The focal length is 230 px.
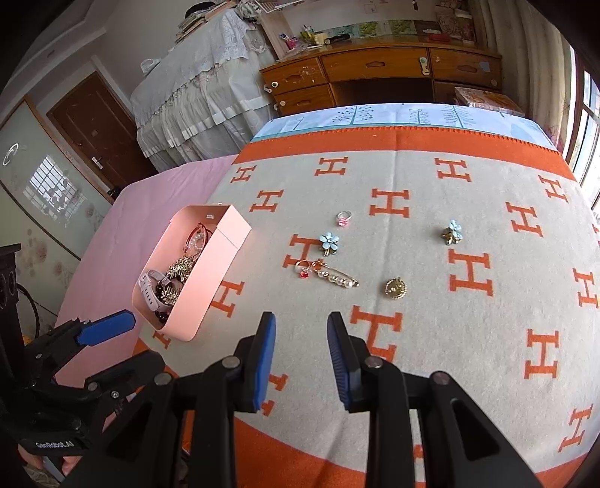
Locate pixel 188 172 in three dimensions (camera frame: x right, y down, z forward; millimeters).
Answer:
(-486, -370, 855)

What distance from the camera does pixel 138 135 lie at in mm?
1578

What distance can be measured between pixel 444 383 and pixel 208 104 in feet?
5.02

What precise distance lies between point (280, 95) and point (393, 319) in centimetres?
126.0

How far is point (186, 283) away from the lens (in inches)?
9.07

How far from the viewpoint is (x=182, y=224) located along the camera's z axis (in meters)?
0.34

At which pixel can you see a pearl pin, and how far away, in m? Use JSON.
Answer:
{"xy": [338, 276], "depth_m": 0.217}

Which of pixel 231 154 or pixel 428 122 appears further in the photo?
pixel 231 154

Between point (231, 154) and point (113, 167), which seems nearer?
point (231, 154)

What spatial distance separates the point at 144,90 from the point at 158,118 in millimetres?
436

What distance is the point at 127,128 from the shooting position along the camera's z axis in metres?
2.06

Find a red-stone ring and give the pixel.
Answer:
(303,269)

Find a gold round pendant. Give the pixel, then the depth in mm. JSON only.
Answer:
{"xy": [396, 288], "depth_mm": 189}

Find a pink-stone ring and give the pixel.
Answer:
(344, 218)

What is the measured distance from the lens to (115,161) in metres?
2.07

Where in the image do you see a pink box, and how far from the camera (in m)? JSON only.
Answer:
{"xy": [210, 278], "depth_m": 0.260}

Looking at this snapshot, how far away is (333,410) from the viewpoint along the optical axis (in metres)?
0.16

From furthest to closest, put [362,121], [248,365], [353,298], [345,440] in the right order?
[362,121]
[353,298]
[345,440]
[248,365]

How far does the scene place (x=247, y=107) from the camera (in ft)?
3.46

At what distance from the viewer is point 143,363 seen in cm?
9.8

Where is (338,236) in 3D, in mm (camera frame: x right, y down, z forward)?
(38, -23, 234)

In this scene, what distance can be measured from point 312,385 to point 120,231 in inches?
48.91
